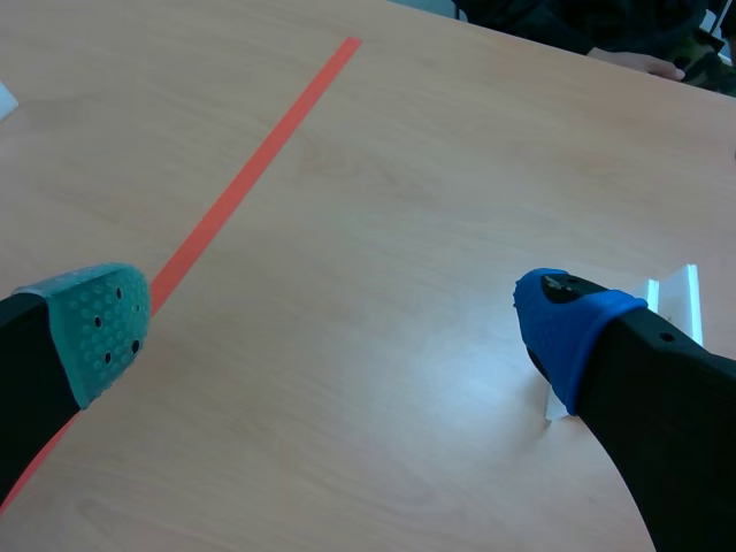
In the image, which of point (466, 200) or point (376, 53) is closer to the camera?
point (466, 200)

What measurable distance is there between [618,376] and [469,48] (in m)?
0.555

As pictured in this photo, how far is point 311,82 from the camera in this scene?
0.501 m

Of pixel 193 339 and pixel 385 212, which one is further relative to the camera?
pixel 385 212

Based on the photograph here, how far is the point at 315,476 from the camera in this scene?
0.303 meters

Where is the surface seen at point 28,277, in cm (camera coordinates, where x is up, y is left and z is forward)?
(-0.3, 28.5, 36.5)

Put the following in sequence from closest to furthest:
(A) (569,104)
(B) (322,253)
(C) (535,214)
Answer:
(B) (322,253)
(C) (535,214)
(A) (569,104)

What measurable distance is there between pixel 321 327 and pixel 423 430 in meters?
0.110

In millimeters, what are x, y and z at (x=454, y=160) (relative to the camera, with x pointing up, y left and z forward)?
(114, -80, 453)

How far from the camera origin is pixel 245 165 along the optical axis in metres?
0.436

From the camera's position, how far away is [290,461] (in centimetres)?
30.7

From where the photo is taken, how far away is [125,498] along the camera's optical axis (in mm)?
289

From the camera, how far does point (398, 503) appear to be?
0.980ft

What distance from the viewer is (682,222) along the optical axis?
42.9 cm

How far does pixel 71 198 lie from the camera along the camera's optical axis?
0.406 metres

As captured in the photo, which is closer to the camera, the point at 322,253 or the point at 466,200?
the point at 322,253

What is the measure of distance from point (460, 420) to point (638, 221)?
0.266 meters

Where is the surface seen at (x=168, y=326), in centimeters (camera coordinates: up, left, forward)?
(-4.1, 16.2, 35.0)

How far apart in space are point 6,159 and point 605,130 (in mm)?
610

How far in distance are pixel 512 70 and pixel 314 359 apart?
415 mm

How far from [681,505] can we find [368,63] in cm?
53.7

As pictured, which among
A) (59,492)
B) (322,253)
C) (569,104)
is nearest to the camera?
(59,492)

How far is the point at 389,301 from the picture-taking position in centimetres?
37.1
